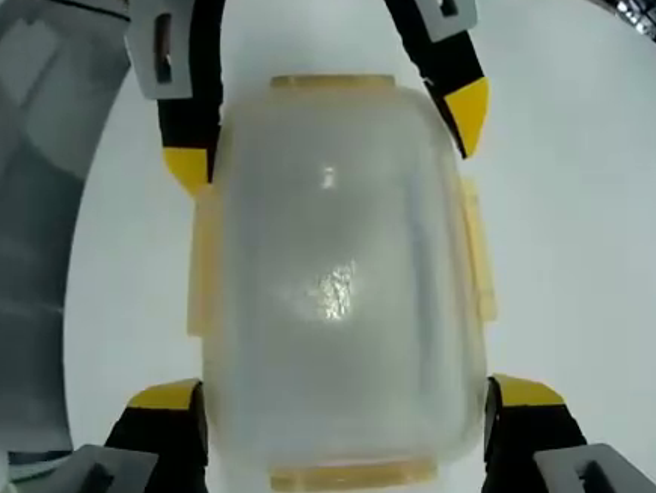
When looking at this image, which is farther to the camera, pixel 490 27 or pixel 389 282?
pixel 490 27

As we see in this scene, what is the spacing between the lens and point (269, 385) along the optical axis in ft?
0.465

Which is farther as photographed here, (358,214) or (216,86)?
(358,214)

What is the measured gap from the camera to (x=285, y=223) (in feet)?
0.536

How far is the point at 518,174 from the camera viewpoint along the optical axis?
0.209m

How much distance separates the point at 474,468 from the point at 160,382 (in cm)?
20.3

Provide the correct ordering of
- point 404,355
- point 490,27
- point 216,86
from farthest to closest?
point 490,27, point 404,355, point 216,86

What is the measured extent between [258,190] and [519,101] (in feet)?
0.801

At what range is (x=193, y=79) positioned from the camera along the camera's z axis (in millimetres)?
105

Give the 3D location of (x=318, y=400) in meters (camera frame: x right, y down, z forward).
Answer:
(-0.005, 0.073, 0.140)

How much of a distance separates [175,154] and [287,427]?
0.138 meters

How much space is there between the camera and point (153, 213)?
0.197 m

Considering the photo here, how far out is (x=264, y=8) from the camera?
26.5 centimetres

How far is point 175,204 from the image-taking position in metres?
0.199

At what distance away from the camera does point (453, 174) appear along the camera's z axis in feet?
0.568

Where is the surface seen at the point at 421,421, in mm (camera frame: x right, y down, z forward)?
(44, 86, 134)

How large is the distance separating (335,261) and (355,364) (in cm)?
5.2

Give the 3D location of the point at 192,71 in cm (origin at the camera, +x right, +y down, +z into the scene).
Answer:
(-5.4, -6.7, 10.3)

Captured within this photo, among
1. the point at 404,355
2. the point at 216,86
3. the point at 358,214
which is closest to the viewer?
the point at 216,86

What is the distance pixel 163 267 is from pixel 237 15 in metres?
0.266

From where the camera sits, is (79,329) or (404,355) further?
(79,329)

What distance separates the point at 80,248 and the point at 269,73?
206 mm

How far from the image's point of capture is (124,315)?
0.581 feet
